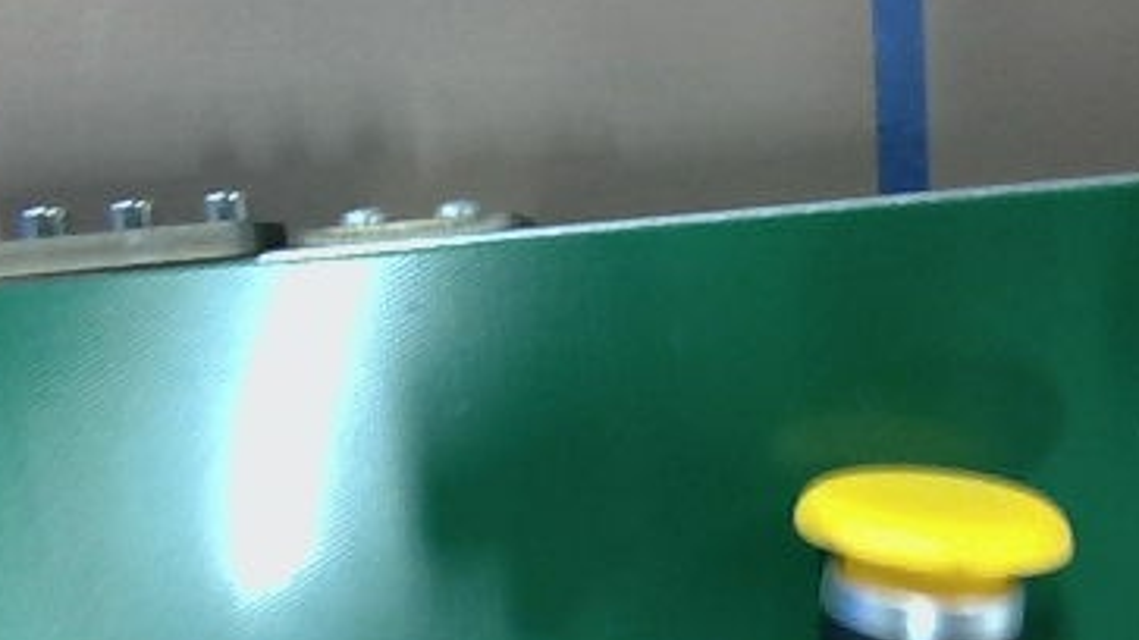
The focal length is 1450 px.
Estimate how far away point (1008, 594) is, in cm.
22.0
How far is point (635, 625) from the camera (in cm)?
23.9
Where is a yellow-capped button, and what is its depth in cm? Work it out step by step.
Pixel: (908, 528)
Opposite edges: (798, 531), (1071, 531)
Size in pixels = 1071 - 798 = 273 px
Physical size ≈ 4.1 cm
Depth = focal length · physical size / size in pixels = 1450 · 4.1 / 273 = 21.8 cm
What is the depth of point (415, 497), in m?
0.234
